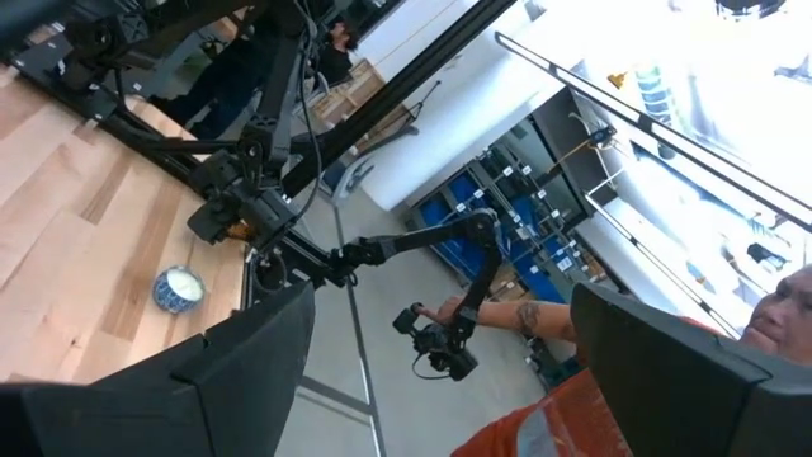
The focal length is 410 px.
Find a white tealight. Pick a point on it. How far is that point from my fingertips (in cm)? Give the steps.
Where the fingertips would meet: pixel (446, 304), depth ~ 11.0 cm
White tealight: pixel (184, 284), depth ~ 53.3 cm
Ahead = object depth - fingertip depth = 53.3 - 11.0 = 42.3 cm
Right of the fingertips ~ -30.2 cm
Down from the fingertips ~ 5.0 cm
Total distance = sqrt(ahead**2 + right**2 + down**2) = sqrt(42.3**2 + (-30.2)**2 + 5.0**2) = 52.2 cm
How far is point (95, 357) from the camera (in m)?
0.420
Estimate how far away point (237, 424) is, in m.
0.070
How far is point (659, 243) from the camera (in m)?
4.176
